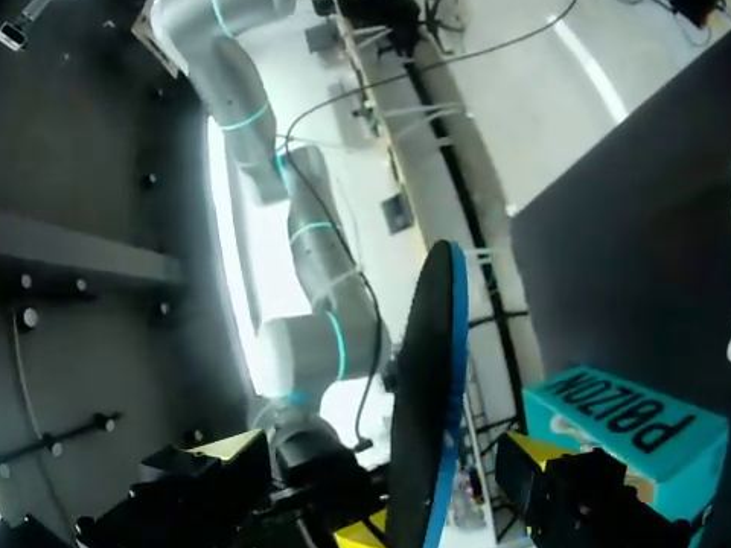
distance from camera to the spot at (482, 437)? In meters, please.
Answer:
Approximately 2.84 m.
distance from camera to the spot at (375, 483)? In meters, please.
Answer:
Approximately 0.22 m.
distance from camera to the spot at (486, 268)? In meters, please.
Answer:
Approximately 3.08 m.
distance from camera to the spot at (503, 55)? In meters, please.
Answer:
Approximately 1.62 m.
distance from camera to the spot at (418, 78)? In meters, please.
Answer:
Approximately 3.47 m.
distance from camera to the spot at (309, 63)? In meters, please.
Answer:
Approximately 3.52 m.
